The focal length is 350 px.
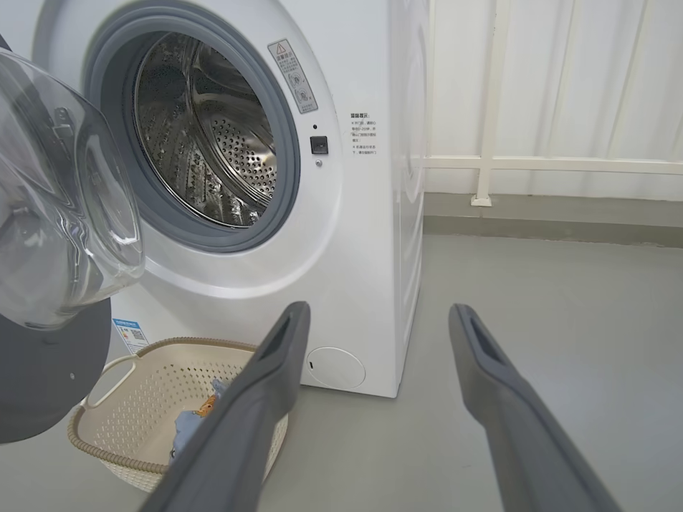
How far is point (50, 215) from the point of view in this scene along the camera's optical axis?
33.1 centimetres

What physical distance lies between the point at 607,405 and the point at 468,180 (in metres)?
0.86

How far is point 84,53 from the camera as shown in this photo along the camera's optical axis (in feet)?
1.54

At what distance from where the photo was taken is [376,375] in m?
0.59

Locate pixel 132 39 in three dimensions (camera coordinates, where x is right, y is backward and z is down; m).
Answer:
(-0.261, -0.451, -0.271)

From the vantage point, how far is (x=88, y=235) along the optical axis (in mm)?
363

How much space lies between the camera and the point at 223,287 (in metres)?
0.61

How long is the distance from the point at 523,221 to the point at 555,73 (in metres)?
0.46

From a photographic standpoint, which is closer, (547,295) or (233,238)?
(233,238)

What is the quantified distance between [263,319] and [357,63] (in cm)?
41.5

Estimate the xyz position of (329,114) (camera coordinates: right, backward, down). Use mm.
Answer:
(-14, -419, -167)

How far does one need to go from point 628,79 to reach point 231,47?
1.13 m

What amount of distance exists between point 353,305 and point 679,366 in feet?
2.14

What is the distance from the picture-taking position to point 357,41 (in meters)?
0.36

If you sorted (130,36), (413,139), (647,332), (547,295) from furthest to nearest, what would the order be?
(547,295) → (647,332) → (413,139) → (130,36)

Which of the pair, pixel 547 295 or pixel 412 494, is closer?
pixel 412 494

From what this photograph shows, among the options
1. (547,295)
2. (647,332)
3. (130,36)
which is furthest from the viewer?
(547,295)

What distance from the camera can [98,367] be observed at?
0.43m

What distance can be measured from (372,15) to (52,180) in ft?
1.12

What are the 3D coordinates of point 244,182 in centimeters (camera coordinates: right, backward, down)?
(-21.5, -80.9, -16.4)

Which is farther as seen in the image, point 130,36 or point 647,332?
point 647,332

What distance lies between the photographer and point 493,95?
1.06 m

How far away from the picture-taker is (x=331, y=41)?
37.0cm
